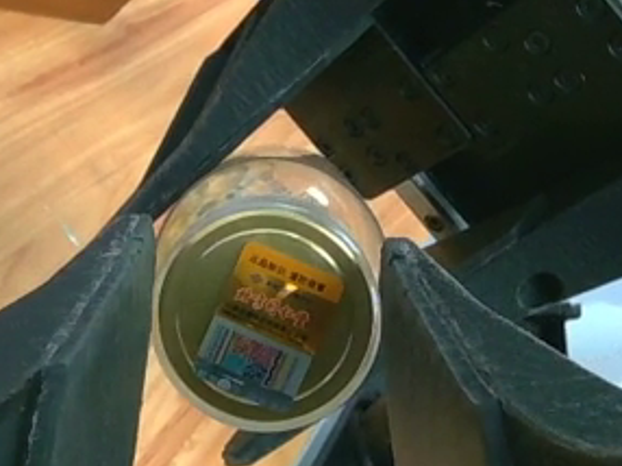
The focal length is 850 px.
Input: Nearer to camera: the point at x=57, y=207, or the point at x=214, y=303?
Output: the point at x=214, y=303
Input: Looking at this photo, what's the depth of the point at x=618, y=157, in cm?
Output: about 18 centimeters
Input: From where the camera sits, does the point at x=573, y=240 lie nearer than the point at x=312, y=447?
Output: yes
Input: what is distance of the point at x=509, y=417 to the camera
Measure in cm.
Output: about 8 centimeters
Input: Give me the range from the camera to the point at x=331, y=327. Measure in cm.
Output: about 15 centimeters
